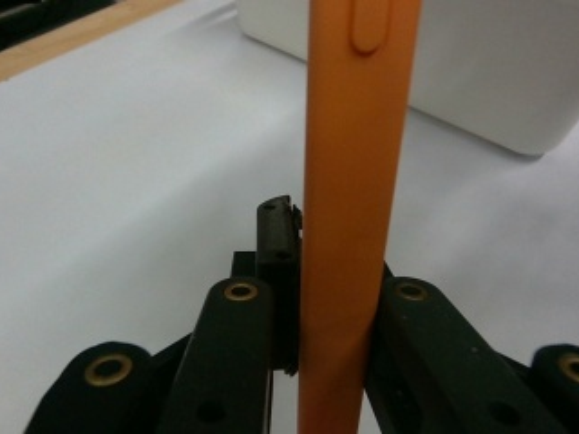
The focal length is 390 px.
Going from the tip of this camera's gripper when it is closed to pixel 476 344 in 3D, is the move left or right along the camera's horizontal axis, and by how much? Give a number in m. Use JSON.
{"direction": "right", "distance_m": 0.026}

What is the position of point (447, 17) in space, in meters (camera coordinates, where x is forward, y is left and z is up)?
(0.221, -0.087, 0.110)

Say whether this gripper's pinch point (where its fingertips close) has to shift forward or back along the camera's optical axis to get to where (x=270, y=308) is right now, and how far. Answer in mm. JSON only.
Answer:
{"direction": "back", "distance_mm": 41}

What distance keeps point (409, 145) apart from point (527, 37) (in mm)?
83

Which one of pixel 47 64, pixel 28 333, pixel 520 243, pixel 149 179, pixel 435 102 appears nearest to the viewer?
pixel 28 333

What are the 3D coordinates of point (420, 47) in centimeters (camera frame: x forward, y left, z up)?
(24.3, -7.9, 10.3)

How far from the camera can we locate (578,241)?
21.5 cm

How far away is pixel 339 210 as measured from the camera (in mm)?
64

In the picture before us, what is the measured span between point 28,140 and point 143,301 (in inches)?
6.50

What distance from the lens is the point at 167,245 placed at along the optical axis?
211mm

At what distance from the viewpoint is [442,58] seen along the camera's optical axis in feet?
0.784

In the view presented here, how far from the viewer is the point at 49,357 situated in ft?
0.564

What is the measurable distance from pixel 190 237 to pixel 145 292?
0.038 m

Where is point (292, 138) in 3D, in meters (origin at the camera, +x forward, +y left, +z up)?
(0.265, -0.001, 0.053)

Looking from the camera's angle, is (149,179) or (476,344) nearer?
(476,344)

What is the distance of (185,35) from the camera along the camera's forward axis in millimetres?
353

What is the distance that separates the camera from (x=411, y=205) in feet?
0.753

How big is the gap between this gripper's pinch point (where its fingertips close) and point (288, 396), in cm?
8.5

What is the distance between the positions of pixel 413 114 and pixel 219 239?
0.164 meters

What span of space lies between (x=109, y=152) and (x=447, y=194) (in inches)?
8.50

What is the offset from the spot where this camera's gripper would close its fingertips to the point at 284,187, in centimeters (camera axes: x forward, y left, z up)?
(12.4, 0.6, 2.6)

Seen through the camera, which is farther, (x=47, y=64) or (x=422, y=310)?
(x=47, y=64)

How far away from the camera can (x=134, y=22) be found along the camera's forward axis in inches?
14.68

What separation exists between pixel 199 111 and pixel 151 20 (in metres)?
0.161

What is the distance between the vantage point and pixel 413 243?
0.213 metres

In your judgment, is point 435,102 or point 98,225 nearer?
point 98,225

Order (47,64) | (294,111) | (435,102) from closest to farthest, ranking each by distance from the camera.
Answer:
1. (435,102)
2. (294,111)
3. (47,64)
